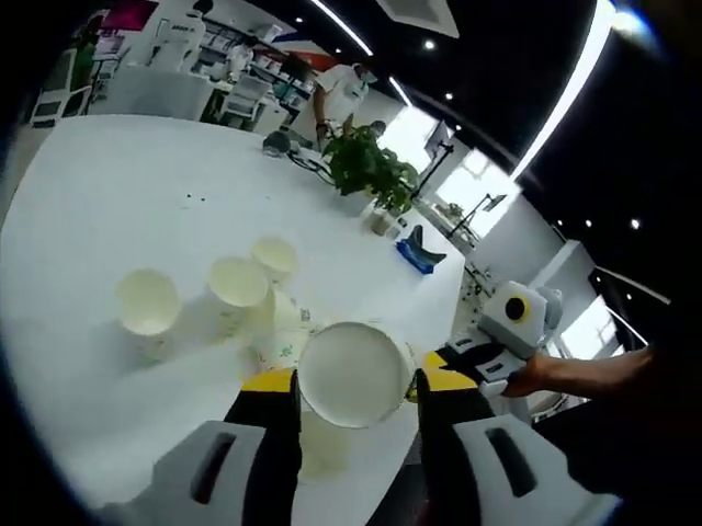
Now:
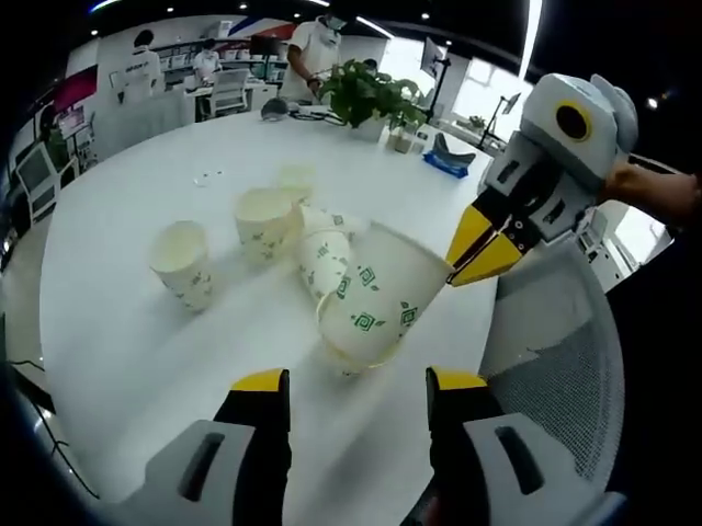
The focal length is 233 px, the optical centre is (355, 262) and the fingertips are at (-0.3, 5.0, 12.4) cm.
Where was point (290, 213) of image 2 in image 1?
[262, 301]
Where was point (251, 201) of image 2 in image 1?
[228, 270]
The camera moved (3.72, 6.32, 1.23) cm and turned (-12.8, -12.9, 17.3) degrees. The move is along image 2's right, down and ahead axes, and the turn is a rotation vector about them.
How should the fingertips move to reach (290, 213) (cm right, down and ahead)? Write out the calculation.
Same point in image 1: (262, 301)
Lens distortion: too large to triangulate
Depth by eye ~ 25.2 cm
Right of the camera ~ -7.5 cm
Down from the camera ~ -5.6 cm
From the fingertips = (right, down, depth) - fingertips = (-7.5, -5.6, 25.2) - (-0.3, 5.0, 12.4) = (-7.2, -10.6, 12.8) cm
Between the fingers? no
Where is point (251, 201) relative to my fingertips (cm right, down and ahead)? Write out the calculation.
Same point in image 1: (228, 270)
Lens distortion: too large to triangulate
Depth by eye ~ 24.7 cm
Right of the camera ~ -12.2 cm
Down from the camera ~ -7.2 cm
From the fingertips = (right, down, depth) - fingertips = (-12.2, -7.2, 24.7) - (-0.3, 5.0, 12.4) = (-11.9, -12.2, 12.3) cm
Between the fingers? no
